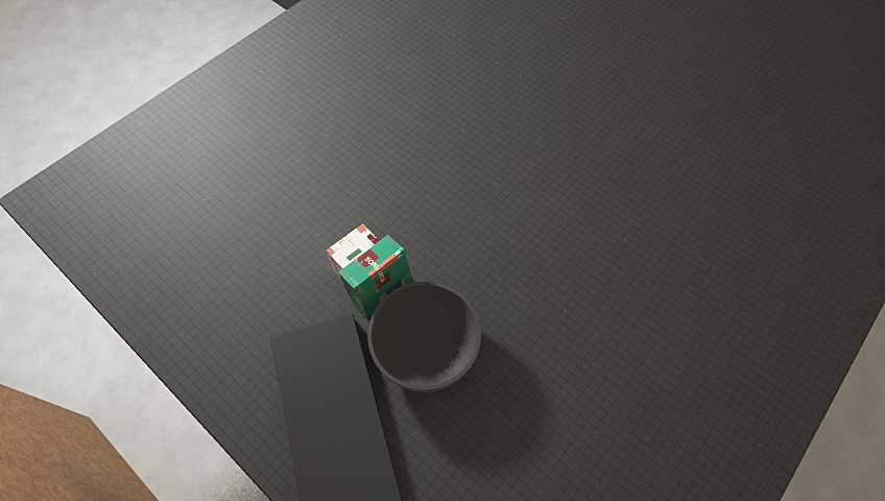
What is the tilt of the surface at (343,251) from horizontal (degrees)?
0
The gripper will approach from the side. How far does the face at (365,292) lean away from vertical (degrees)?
10
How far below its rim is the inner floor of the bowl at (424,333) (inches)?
1.7
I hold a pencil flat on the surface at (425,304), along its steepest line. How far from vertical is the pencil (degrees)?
47
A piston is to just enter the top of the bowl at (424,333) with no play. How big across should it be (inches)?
5.0
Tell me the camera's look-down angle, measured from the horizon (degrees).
62
